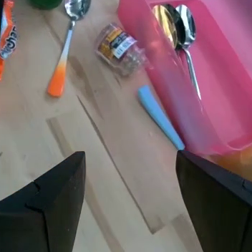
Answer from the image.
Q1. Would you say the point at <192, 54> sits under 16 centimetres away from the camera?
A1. No.

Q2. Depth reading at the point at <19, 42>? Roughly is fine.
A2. 26 centimetres.

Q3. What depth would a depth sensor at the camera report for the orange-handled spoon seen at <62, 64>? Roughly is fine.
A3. 27 centimetres.

